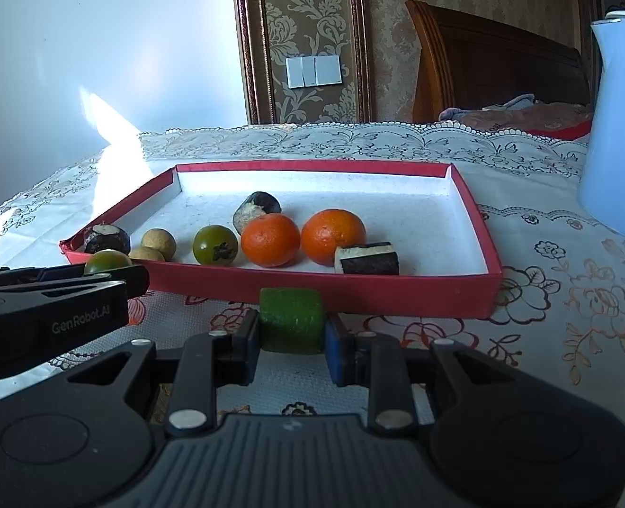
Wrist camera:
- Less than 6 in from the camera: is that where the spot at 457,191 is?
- No.
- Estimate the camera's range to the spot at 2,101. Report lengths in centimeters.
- Approximately 60.2 cm.
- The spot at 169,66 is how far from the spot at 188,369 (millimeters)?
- Approximately 954 mm.
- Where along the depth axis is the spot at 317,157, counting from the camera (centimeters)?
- Approximately 48.3 cm.
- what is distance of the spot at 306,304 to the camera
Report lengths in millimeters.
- Approximately 136 mm.
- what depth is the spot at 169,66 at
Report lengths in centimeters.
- Approximately 79.0 cm.
